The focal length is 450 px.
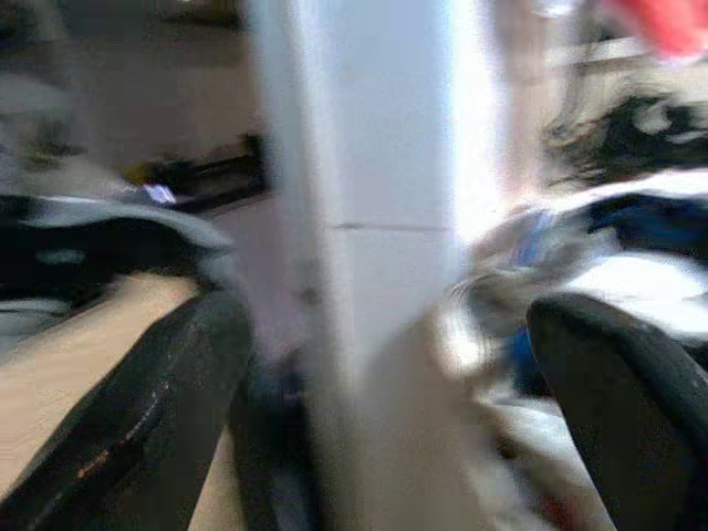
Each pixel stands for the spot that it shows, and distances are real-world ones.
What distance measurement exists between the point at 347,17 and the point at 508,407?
32.7cm

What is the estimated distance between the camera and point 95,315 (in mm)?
338

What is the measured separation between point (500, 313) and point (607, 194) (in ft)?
0.385

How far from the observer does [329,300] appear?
0.478 m

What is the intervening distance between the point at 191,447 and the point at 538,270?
27.2 centimetres

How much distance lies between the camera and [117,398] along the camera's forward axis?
0.062 m

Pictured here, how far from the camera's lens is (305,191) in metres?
0.444

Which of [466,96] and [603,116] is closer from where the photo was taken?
[466,96]

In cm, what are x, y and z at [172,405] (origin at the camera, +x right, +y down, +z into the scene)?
(-2.7, 1.9, 6.6)

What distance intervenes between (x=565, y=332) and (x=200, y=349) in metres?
0.068

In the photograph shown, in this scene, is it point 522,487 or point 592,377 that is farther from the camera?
point 522,487

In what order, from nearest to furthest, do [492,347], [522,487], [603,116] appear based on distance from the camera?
[522,487], [492,347], [603,116]

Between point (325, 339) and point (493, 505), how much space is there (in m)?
0.269

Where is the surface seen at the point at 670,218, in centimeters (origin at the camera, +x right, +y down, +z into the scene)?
(19.5, -3.4, 27.9)

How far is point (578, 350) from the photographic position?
0.274 feet

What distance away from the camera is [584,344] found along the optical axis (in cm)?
8.0

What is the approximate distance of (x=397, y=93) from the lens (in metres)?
0.373

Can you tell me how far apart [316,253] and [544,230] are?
0.228m

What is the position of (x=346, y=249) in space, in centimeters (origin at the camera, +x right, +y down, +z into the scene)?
(-1.2, -2.3, 45.1)

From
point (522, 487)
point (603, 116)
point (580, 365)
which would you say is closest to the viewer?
point (580, 365)

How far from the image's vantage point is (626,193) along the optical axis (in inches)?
11.74

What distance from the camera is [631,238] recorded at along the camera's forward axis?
11.01 inches

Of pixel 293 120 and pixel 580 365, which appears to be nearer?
pixel 580 365
